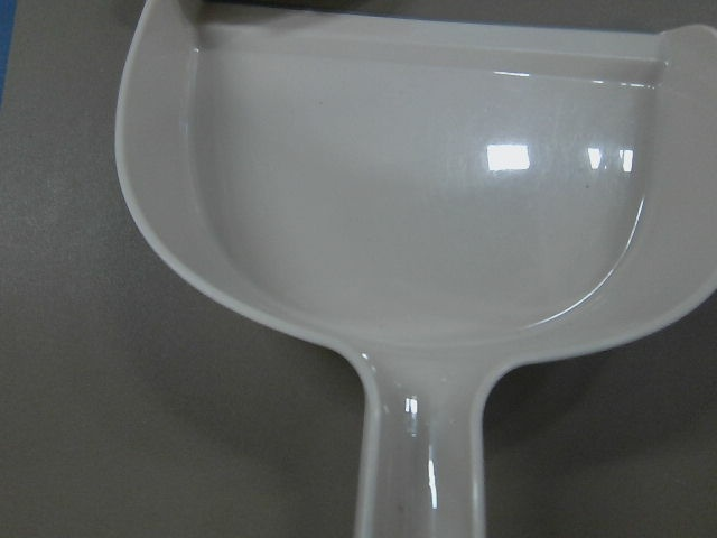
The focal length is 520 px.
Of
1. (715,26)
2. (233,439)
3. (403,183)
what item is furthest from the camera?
(715,26)

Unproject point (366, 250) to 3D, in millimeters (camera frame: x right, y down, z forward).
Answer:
(3, -9, 211)

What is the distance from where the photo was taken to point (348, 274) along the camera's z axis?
20.9cm

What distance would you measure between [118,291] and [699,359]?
232 millimetres

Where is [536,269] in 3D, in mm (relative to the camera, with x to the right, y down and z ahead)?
(71, -1, 209)

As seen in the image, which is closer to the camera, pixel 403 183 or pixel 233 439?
pixel 233 439

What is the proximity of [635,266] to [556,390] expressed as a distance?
0.194 ft

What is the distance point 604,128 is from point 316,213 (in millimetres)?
130

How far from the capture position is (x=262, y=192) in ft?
0.714

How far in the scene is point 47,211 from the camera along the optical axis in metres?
0.219

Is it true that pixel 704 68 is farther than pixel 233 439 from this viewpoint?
Yes

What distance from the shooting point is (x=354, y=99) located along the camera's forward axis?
0.229 m

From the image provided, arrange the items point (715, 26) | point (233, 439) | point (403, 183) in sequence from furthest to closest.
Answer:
point (715, 26) > point (403, 183) > point (233, 439)

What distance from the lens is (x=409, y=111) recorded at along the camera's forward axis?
0.746 feet

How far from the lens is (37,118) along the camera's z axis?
230 millimetres

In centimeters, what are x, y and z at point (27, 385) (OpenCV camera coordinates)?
(-12.8, 4.4, 20.1)

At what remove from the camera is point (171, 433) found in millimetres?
196

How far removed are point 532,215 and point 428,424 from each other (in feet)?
0.334

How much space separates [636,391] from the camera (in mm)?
200

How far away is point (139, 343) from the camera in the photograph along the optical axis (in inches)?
8.06

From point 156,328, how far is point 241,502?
0.074 m

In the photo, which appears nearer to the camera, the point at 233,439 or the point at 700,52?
the point at 233,439

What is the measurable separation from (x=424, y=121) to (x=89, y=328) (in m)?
0.162
